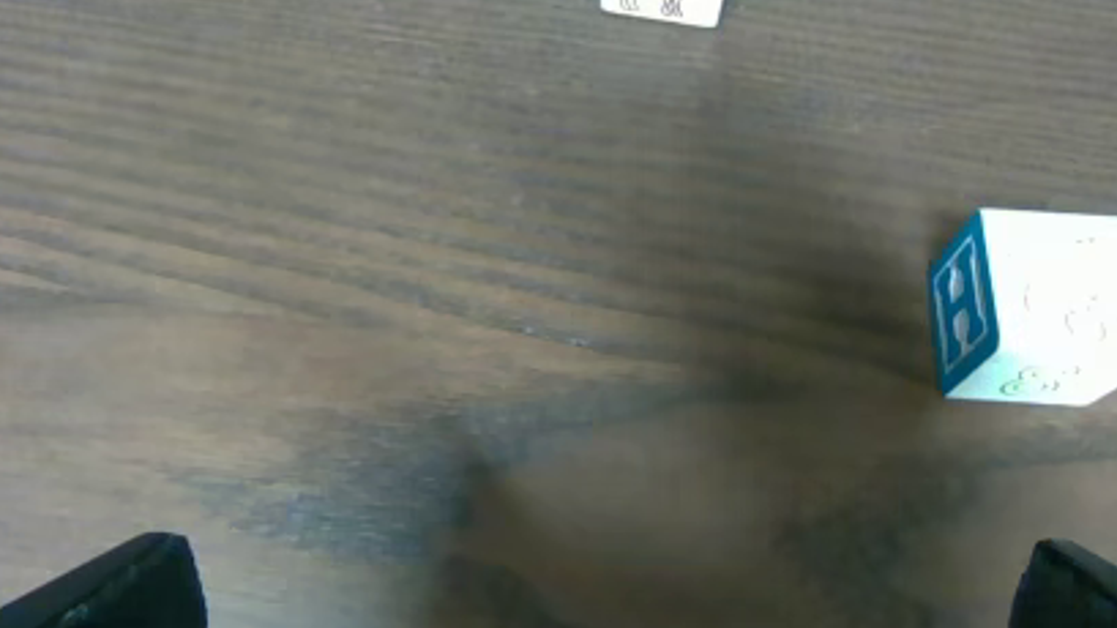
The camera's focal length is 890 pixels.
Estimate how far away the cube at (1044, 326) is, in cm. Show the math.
Physical size ~ 3.7 cm
Edge pixels: (1040, 403), (1051, 215)
Size in pixels = sqrt((1051 - 1040)**2 + (403 - 215)**2) = 188 px
Depth = focal length * physical size / size in pixels = 890 * 3.7 / 188 = 17.5 cm
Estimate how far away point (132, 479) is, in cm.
17.4
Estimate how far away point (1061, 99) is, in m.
0.22
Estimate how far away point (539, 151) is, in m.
0.21
